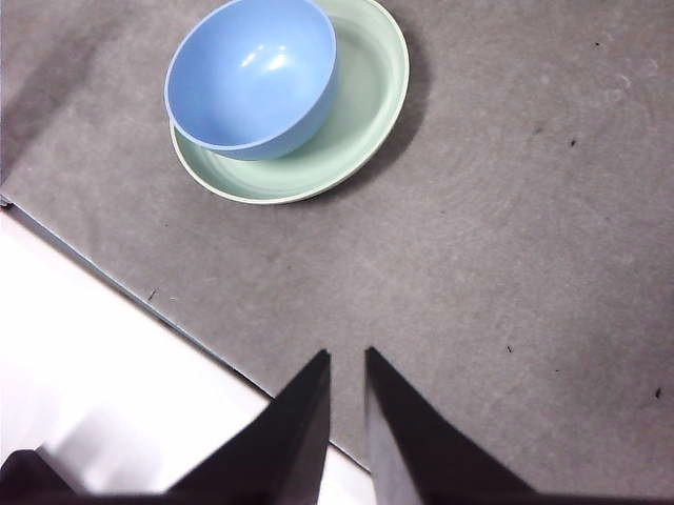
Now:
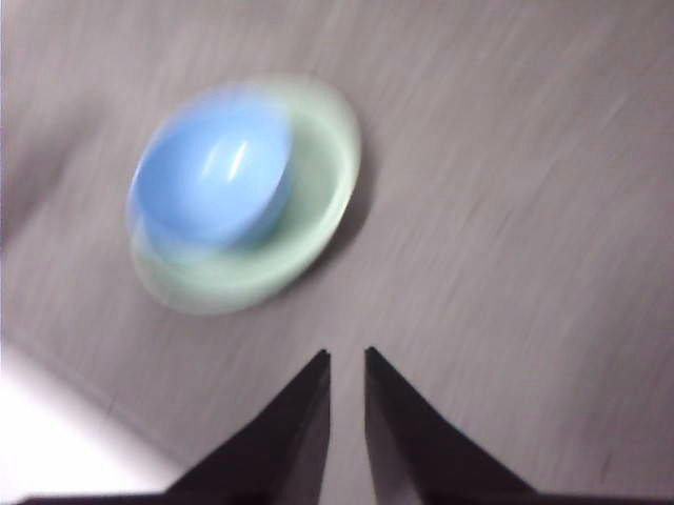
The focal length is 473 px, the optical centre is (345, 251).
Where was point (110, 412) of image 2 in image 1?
[146, 311]
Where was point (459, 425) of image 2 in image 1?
[493, 354]
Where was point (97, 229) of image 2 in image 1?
[129, 126]
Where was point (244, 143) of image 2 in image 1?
[287, 40]
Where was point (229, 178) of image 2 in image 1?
[268, 79]
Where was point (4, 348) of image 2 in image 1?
[40, 241]
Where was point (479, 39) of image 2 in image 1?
out of view
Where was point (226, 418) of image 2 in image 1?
[260, 326]
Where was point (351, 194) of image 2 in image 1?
[400, 108]
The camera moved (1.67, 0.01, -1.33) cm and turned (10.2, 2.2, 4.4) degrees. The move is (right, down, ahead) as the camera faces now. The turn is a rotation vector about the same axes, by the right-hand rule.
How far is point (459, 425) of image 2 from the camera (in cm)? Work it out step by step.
Same point in image 1: (493, 354)
Lens distortion: small
Without the rotation = (493, 354) rotated by (-10.2, -2.2, -4.4) degrees = (492, 433)
Shift in x = 492 - 459 = 33 px
Pixels from centre = 492 - 345 = 147 px
Depth = (focal length * move right - pixels from centre * move ahead) / shift = (473 * 1.67 - 147 * (-1.33)) / 33 = (789.91 - (-195.51)) / 33 = 985.42 / 33 = 29.9 cm
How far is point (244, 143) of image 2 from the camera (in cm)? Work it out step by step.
Same point in image 1: (287, 40)
Lens distortion: small
Without the rotation = (287, 40) rotated by (-10.2, -2.2, -4.4) degrees = (260, 139)
Shift in x = 260 - 244 = 16 px
Pixels from centre = 260 - 345 = -85 px
Depth = (focal length * move right - pixels from centre * move ahead) / shift = (473 * 1.67 - (-85) * (-1.33)) / 16 = (789.91 - 113.05) / 16 = 676.86 / 16 = 42.3 cm
